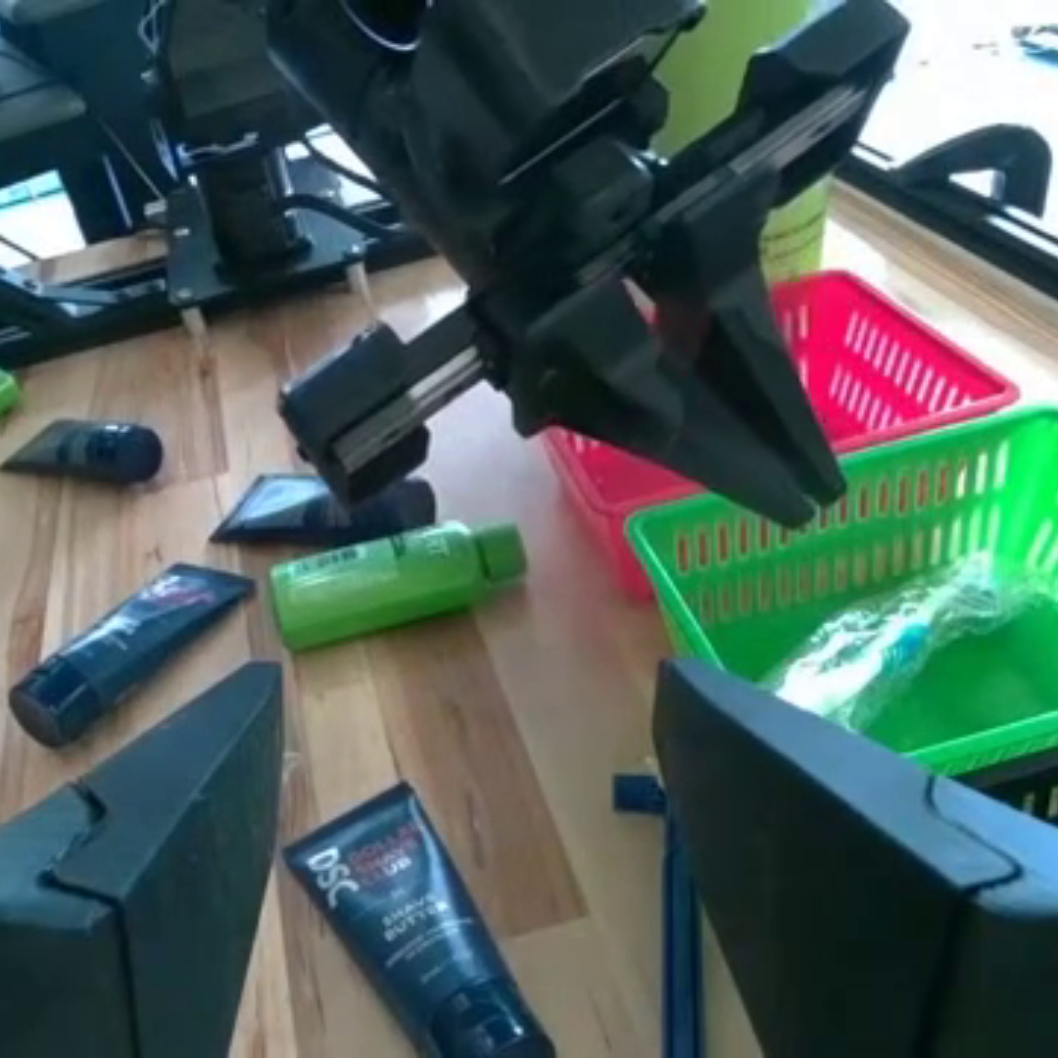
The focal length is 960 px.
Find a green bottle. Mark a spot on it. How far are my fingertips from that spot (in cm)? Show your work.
Where the fingertips would meet: pixel (488, 694), depth: about 10.9 cm
Green bottle: pixel (360, 589), depth: about 35.5 cm
Ahead = object depth - fingertip depth = 35.5 - 10.9 = 24.6 cm
Right of the fingertips: about -2.4 cm
Down from the fingertips: about 0.3 cm
Total distance = sqrt(ahead^2 + right^2 + down^2) = sqrt(24.6^2 + (-2.4)^2 + 0.3^2) = 24.7 cm
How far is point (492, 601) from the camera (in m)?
0.367
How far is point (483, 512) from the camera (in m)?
0.409
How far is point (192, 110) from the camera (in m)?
0.524
